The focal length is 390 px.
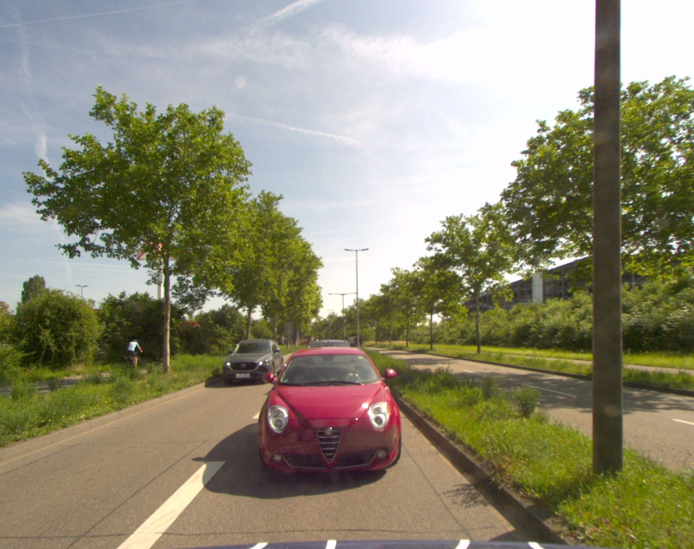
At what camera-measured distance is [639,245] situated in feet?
49.4

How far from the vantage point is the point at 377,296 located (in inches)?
3013

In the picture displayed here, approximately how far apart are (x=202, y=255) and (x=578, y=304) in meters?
43.4

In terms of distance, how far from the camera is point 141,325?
26.5m

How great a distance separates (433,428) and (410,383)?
3813 mm

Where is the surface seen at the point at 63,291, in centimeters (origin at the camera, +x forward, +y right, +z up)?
(1835, -1354, -84)

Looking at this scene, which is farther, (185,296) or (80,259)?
(185,296)

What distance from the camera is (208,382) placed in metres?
14.2

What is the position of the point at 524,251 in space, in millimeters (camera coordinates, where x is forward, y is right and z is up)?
(18808, 8049, 922)

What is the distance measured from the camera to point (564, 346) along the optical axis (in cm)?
3778

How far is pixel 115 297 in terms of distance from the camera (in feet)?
91.1

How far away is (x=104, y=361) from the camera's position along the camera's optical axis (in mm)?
23256

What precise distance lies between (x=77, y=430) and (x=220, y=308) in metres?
46.9

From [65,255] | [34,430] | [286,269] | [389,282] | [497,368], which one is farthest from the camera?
[389,282]

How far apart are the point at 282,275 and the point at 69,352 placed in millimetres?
15816

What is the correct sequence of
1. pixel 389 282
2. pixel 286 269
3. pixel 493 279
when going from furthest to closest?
pixel 389 282 > pixel 493 279 > pixel 286 269

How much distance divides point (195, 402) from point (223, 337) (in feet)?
133

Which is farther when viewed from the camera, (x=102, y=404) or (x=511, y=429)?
(x=102, y=404)

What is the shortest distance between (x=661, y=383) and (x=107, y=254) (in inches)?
787

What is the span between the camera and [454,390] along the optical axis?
8.88 meters

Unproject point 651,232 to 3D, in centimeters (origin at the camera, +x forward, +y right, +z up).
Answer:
(1473, 1063, 134)

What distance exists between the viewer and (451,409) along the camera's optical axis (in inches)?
285

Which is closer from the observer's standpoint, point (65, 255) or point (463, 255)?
point (65, 255)
